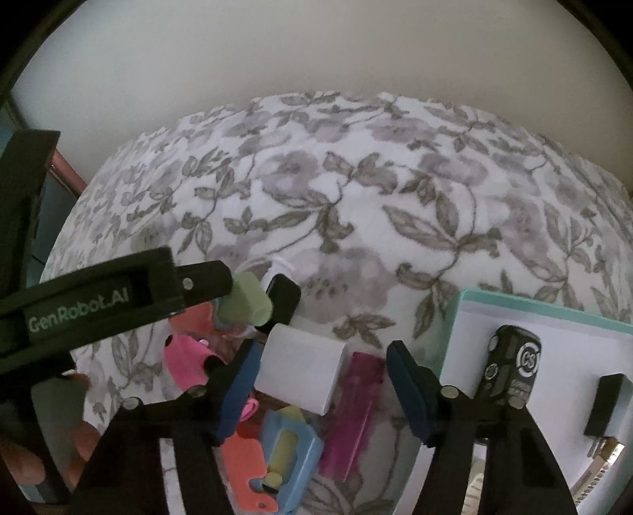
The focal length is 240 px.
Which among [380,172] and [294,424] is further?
[380,172]

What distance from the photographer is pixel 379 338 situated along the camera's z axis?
0.470 feet

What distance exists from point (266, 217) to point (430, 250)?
0.433 feet

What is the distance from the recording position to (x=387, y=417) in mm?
123

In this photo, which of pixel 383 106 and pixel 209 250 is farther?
pixel 383 106

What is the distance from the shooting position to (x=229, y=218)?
207mm

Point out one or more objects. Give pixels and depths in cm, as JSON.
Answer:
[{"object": "pale green block", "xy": [247, 303], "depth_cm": 11.6}, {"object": "magenta rectangular block", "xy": [354, 412], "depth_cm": 12.1}, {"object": "light blue case", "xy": [292, 459], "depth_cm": 10.8}, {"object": "black toy car", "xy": [512, 368], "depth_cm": 9.2}, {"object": "small black block", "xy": [283, 295], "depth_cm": 14.6}, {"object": "white box", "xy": [302, 366], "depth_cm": 12.0}]

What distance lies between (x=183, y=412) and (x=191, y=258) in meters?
0.167

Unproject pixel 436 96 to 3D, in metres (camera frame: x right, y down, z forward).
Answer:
(0.172, -0.272, 0.256)

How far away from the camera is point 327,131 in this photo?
23.4 cm

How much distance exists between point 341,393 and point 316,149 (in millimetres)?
221

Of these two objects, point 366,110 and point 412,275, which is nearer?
point 412,275

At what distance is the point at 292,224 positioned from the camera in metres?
0.189

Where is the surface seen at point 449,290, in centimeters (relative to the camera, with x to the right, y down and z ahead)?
(8.5, 0.8, 14.5)

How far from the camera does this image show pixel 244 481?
0.101 meters

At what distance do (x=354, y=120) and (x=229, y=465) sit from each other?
13.15 inches

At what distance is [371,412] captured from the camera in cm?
12.1

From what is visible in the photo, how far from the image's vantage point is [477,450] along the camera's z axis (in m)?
0.098
